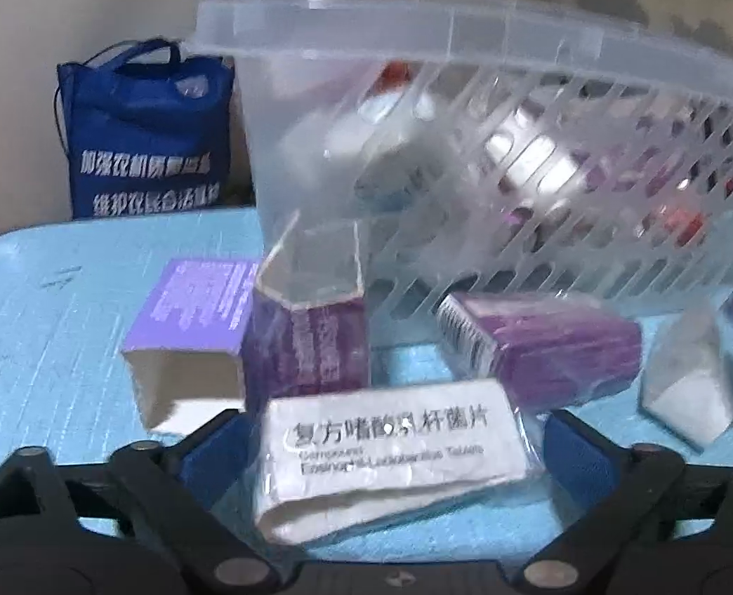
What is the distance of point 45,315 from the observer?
0.22 m

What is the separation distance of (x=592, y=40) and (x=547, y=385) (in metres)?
0.11

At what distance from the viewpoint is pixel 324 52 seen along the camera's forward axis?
123 mm

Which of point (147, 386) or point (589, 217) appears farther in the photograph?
point (589, 217)

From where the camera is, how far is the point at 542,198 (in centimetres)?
17.8

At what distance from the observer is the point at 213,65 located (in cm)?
72.6

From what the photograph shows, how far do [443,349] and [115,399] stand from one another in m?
0.13

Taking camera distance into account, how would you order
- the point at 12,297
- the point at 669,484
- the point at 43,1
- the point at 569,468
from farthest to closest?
the point at 43,1
the point at 12,297
the point at 569,468
the point at 669,484

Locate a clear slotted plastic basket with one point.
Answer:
(537,194)

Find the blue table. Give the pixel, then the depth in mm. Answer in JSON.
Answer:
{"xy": [10, 333], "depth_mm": 205}

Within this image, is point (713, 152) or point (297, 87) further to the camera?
point (713, 152)

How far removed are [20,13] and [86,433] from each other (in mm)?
750

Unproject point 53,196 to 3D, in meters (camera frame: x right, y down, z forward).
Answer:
(-0.523, -0.168, 0.751)

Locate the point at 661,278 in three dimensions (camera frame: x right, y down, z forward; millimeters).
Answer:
(139, -9, 220)

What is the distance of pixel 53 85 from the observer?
659 mm

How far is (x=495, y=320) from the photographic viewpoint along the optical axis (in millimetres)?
174

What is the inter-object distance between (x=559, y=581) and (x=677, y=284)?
21.7 cm

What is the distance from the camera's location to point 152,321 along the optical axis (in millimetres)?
157

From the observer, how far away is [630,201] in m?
0.19

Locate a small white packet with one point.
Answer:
(682,382)

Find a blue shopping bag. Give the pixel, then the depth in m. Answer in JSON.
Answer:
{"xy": [143, 136], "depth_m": 0.652}
